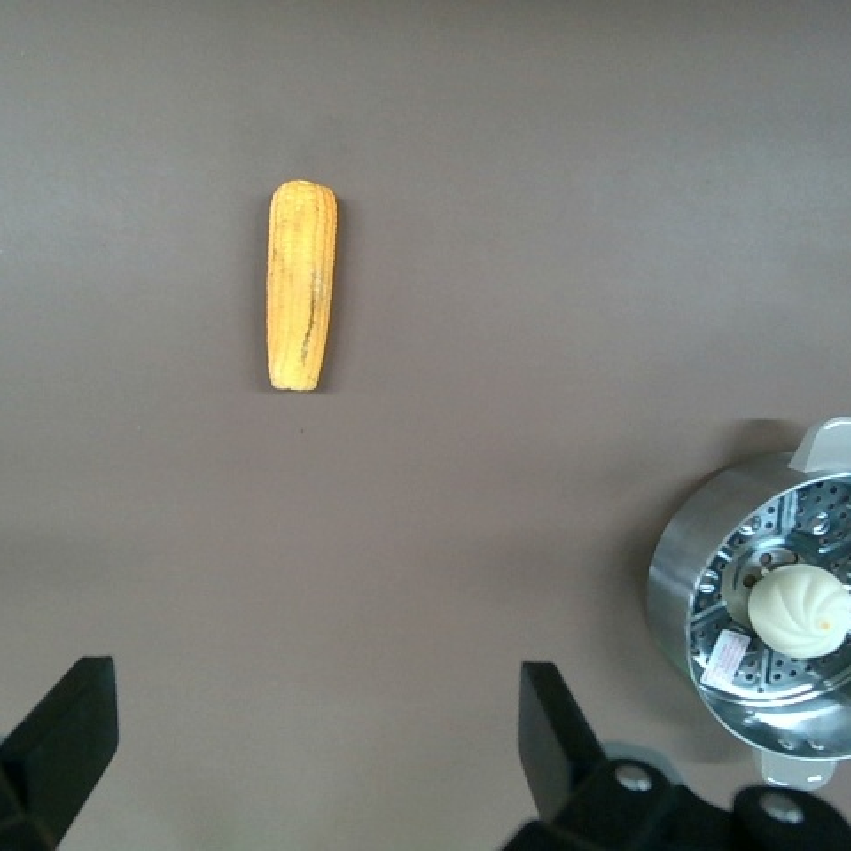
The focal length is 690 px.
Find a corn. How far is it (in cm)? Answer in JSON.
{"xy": [304, 208], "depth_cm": 49.4}
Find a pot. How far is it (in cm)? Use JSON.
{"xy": [793, 568], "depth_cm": 57.2}
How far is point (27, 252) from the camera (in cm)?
54.0
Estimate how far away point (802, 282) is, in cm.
55.5
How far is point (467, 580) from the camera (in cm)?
59.8
